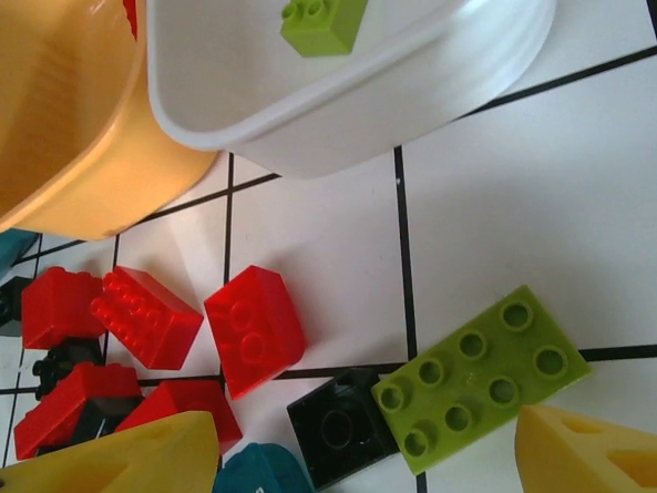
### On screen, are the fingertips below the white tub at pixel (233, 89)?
yep

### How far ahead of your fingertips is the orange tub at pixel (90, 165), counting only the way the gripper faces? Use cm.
around 12.9 cm

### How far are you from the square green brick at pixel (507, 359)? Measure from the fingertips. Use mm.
around 60 mm

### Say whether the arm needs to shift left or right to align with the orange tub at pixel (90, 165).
left

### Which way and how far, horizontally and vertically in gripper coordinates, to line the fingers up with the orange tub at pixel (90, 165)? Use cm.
12.2 cm left, then 2.7 cm up

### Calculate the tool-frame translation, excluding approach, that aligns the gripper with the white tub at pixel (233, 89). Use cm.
6.1 cm left, then 5.7 cm up

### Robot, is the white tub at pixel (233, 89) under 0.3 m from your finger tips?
yep

